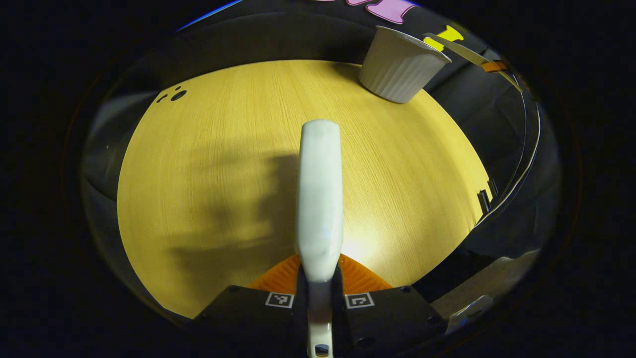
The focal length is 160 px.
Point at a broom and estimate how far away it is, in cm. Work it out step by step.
Position in the image: (320, 199)
Opposite edges: (296, 238), (343, 238)
Size in the image = 343 − 296 = 47 px
Real size ≈ 3.0 cm
Depth = focal length × real size ÷ size in the image = 160 × 3.0 ÷ 47 = 10.2 cm
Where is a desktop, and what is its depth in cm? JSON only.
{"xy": [208, 174], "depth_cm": 19.3}
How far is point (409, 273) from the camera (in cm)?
19.5
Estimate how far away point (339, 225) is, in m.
0.099
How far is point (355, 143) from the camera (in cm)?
25.6
